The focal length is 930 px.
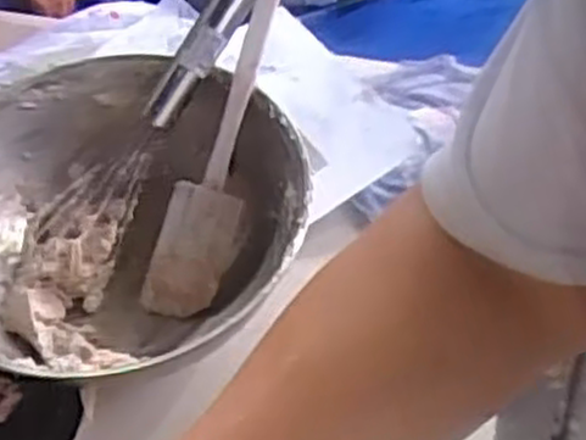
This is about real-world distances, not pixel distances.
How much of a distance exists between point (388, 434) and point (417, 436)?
0.013 metres

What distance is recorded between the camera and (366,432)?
0.341 meters

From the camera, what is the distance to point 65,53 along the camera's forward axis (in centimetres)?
74.8

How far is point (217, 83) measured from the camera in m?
0.601

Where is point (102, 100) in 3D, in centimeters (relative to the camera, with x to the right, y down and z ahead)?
(-13.0, -8.2, 63.2)

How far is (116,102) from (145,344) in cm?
16.8

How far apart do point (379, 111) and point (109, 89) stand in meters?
0.194

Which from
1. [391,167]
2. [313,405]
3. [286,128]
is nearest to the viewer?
[313,405]

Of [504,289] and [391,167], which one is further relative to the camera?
[391,167]

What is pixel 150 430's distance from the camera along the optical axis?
1.827 feet

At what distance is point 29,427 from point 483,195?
0.332 m

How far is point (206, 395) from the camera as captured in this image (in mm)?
567

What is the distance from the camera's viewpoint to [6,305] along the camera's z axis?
0.572 meters

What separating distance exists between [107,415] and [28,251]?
12.3 centimetres

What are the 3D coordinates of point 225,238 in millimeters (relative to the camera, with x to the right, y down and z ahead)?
(-43, 12, 594)

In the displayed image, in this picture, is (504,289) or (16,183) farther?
(16,183)

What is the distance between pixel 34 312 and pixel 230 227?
132mm

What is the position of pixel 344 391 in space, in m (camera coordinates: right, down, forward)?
(0.018, 0.061, 0.338)

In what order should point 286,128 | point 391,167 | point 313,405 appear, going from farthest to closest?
point 391,167 > point 286,128 > point 313,405

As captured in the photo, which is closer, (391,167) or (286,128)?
(286,128)

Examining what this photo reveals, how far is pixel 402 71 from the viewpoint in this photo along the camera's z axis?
0.714 m

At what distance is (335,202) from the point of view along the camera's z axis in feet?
2.062

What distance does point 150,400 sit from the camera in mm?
563
